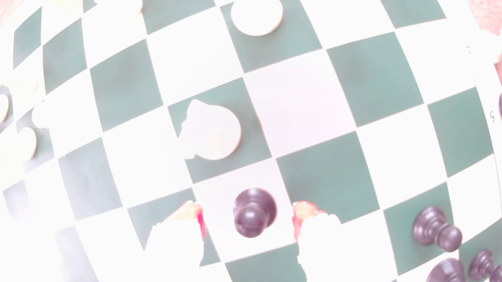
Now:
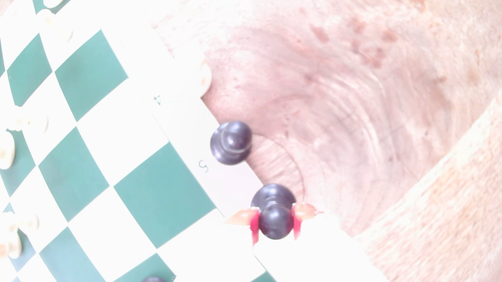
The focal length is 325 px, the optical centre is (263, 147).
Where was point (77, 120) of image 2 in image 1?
[397, 27]
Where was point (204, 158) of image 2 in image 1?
[493, 110]
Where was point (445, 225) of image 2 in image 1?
out of view
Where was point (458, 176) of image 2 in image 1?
out of view
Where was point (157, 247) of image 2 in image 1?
[447, 176]
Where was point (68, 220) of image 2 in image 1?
[358, 125]
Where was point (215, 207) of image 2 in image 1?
[493, 152]
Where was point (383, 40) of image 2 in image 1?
out of view
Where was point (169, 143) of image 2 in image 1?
[474, 87]
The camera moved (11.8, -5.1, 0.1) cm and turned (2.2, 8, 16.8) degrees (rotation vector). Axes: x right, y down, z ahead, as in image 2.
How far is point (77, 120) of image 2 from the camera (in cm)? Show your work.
Match in image 1: (397, 27)
Lens distortion: too large to triangulate
Estimated depth ≈ 13.5 cm
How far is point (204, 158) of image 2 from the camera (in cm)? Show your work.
Match in image 1: (493, 110)
Lens distortion: too large to triangulate
Estimated depth ≈ 14.0 cm
